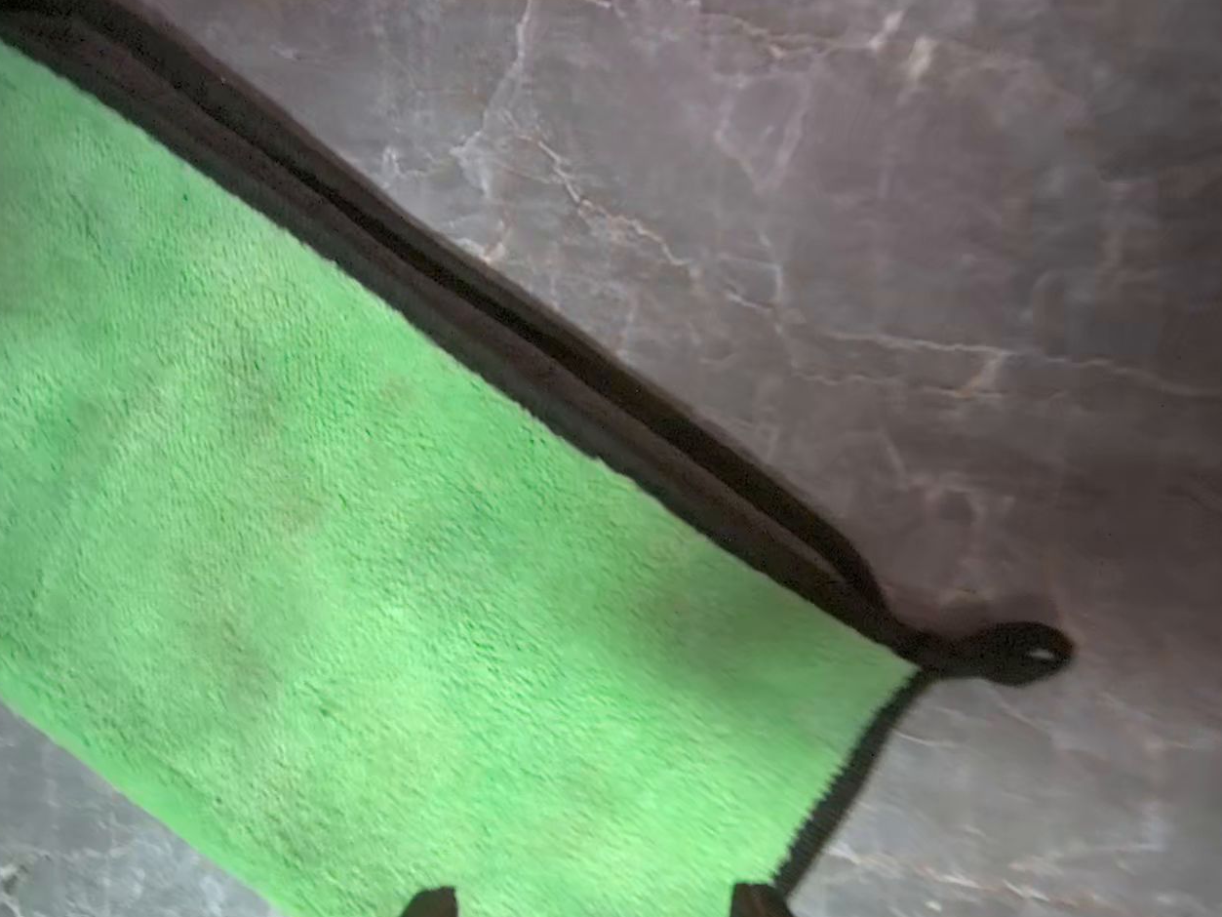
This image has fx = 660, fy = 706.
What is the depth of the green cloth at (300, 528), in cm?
17.6
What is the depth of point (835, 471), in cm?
16.3
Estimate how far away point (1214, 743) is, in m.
0.160
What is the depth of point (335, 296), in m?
0.169
